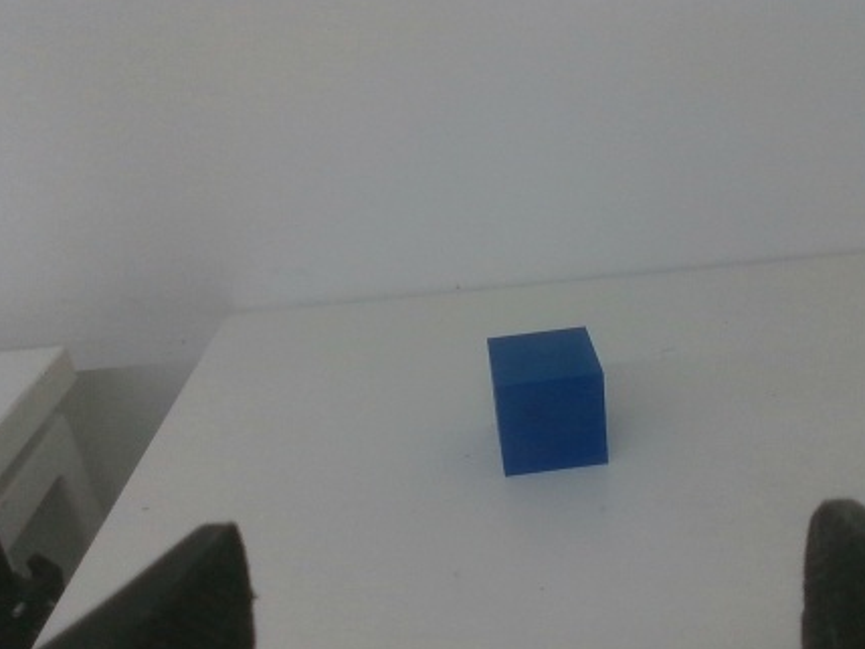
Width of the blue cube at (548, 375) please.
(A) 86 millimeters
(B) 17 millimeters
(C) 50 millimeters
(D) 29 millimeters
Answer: (C) 50 millimeters
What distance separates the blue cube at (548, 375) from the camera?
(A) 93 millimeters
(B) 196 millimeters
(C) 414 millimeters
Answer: (C) 414 millimeters
